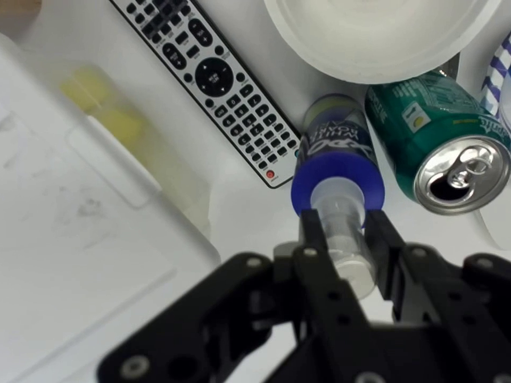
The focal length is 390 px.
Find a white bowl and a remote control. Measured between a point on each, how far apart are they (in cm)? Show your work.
White bowl: pixel (385, 42), depth: about 27.6 cm
Remote control: pixel (214, 80), depth: about 29.8 cm
Gap across the image: about 12.5 cm
Depth gap = 29.8 - 27.6 = 2.2 cm
Straight-line distance = sqrt(gap across the image^2 + depth gap^2) = sqrt(12.5^2 + 2.2^2) = 12.7 cm
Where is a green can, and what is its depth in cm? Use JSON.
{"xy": [437, 138], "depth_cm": 21.2}
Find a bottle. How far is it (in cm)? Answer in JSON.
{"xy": [336, 160], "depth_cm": 20.4}
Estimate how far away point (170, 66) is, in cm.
29.8
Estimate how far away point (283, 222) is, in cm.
36.9
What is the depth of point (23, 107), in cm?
21.6
